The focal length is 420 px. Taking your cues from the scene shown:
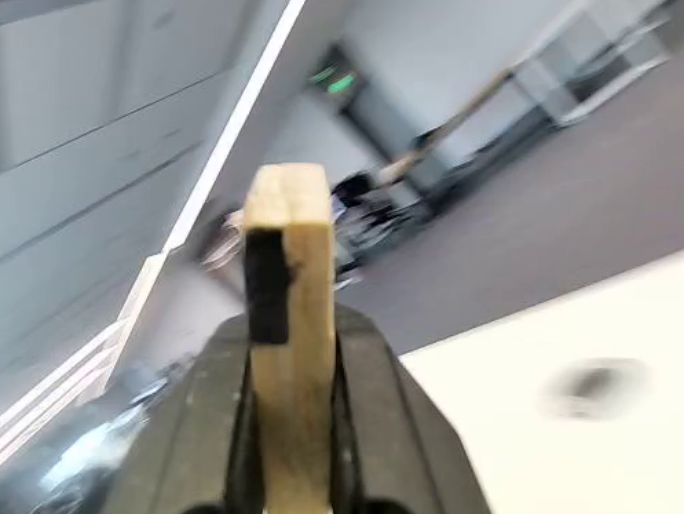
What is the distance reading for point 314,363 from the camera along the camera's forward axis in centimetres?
6.7

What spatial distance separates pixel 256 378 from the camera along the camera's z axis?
0.216 ft

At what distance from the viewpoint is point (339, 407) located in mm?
67

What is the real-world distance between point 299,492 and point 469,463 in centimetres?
3.3

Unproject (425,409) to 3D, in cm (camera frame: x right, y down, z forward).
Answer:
(1.3, 2.3, 6.4)

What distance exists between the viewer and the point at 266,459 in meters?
0.07

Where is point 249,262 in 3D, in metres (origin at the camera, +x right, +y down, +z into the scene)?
(-0.014, 0.001, 0.062)

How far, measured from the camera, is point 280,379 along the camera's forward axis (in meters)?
0.07

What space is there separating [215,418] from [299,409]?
0.01 meters

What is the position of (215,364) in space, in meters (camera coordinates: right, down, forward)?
(-0.022, 0.018, 0.070)

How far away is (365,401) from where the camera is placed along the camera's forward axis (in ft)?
0.21

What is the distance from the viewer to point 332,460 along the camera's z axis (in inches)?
2.70

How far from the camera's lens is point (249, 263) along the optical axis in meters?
0.06

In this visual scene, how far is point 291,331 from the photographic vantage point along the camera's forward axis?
0.07m
